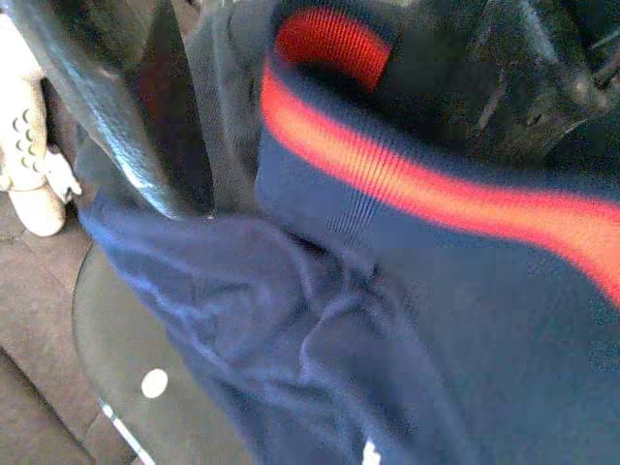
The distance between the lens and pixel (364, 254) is 9 centimetres.
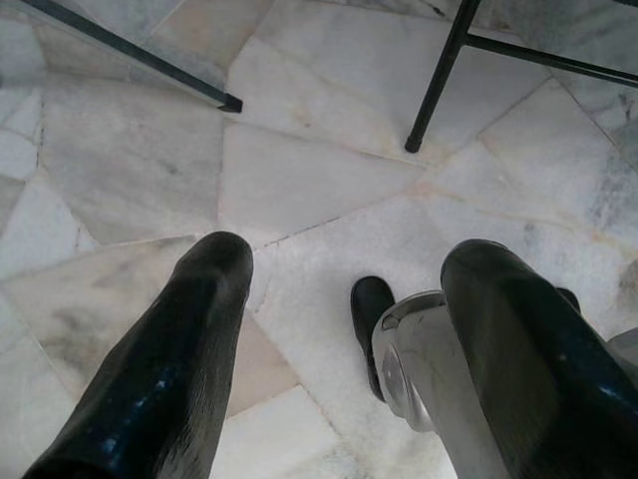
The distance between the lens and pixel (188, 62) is 66 centimetres.
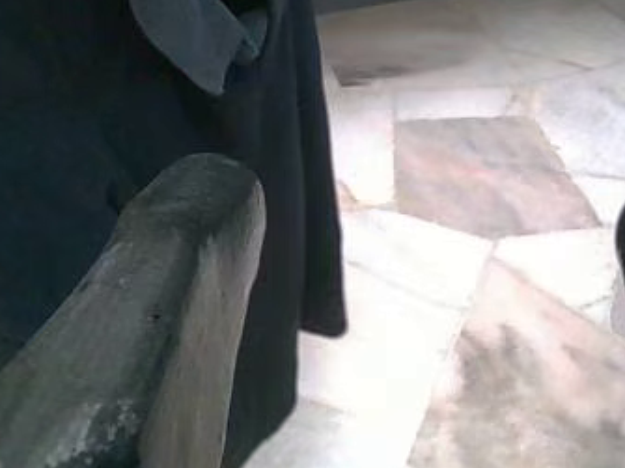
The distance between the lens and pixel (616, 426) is 85 centimetres.
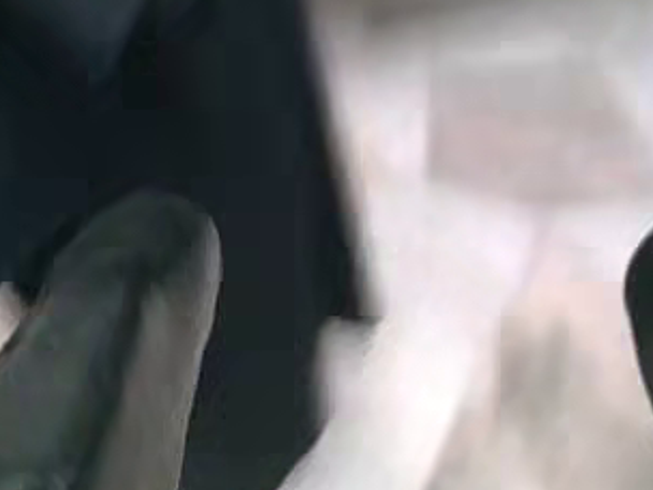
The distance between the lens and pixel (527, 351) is 91 centimetres.
